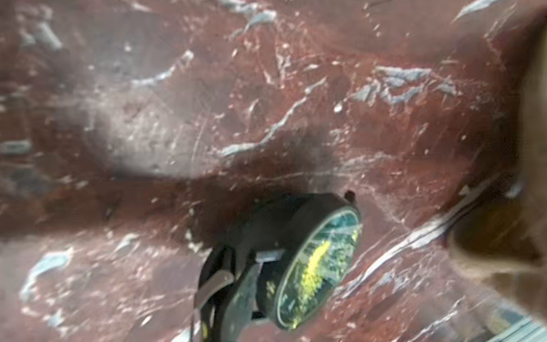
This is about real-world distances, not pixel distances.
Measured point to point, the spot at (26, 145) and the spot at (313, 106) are 0.078m apart.
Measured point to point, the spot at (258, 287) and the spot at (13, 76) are 0.079m apart.
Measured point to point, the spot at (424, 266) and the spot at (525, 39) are 0.118m apart.
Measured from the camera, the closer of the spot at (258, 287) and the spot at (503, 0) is the spot at (258, 287).
